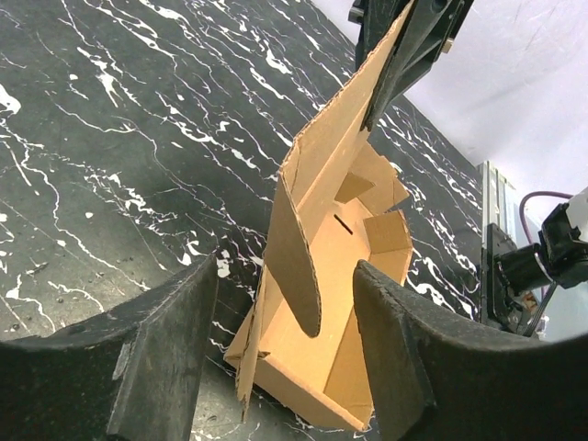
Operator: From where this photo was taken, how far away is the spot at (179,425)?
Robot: About 0.105 m
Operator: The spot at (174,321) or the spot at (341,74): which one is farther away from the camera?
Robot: The spot at (341,74)
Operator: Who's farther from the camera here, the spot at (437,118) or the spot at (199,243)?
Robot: The spot at (437,118)
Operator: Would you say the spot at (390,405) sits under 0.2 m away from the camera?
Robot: Yes
